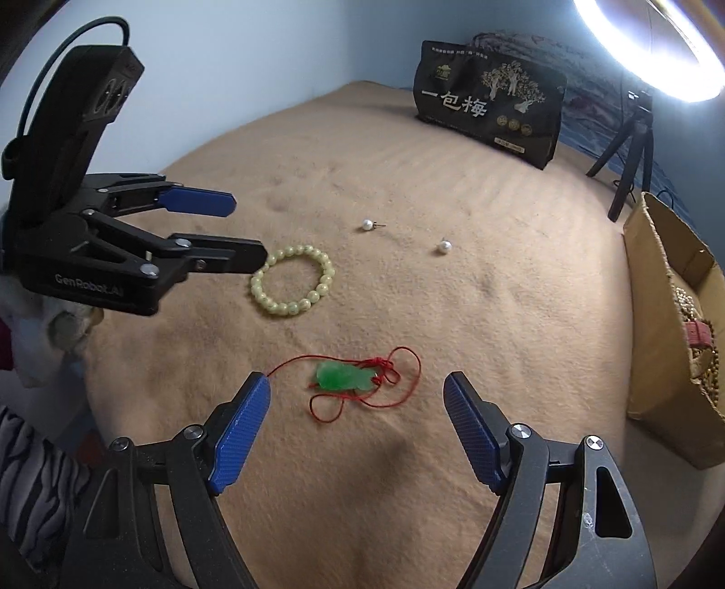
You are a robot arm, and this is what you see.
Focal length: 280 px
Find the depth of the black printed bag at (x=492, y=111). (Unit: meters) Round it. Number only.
0.29
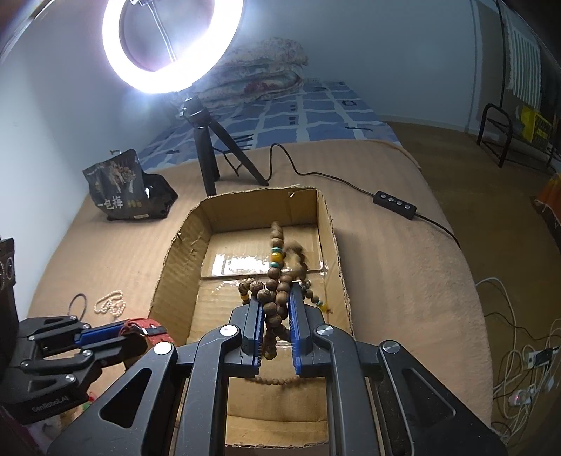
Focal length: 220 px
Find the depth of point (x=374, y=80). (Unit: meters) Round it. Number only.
1.09
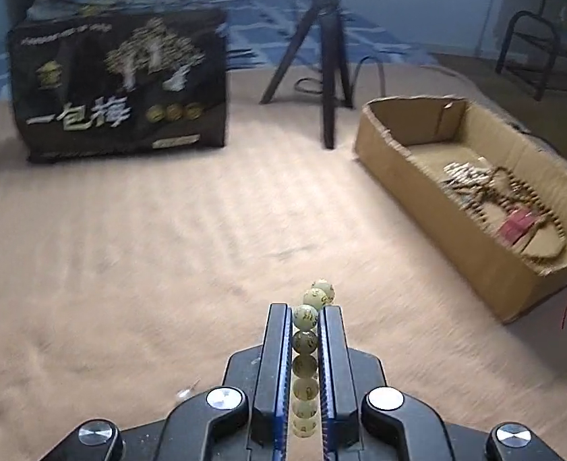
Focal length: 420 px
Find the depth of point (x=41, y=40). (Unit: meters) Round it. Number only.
0.33
